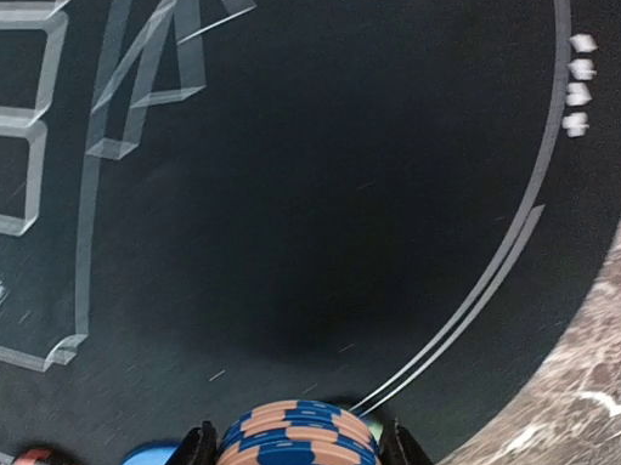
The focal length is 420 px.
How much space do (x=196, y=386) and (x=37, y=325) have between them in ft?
0.197

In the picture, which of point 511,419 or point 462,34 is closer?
point 462,34

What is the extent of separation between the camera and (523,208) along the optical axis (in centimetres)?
13.3

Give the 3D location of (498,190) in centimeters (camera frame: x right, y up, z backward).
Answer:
(6.4, 1.4, -13.1)

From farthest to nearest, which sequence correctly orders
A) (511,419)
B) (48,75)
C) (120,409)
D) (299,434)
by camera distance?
(511,419) > (120,409) > (48,75) > (299,434)

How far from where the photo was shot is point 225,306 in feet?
0.415

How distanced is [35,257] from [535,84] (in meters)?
0.179

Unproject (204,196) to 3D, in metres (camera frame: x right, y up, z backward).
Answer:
(-0.031, 0.011, -0.119)

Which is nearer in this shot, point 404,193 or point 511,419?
point 404,193

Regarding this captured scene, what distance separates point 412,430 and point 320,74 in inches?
5.17

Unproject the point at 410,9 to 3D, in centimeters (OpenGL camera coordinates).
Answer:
(3.2, 7.0, -11.5)

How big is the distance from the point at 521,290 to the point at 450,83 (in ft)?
0.258

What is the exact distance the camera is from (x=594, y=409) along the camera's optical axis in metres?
0.163

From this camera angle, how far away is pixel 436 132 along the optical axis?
12.4 centimetres

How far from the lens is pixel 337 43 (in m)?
0.115

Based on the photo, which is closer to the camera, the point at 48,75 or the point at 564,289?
the point at 48,75

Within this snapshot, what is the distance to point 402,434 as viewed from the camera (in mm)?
86

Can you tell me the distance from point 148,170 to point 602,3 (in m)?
0.182

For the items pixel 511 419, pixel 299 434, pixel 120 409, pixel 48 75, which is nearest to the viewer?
pixel 299 434

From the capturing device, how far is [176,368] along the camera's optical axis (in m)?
0.129

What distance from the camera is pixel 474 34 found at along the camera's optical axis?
0.119m

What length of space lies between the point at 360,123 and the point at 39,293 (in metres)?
0.118

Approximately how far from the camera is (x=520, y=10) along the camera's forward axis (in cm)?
11.9
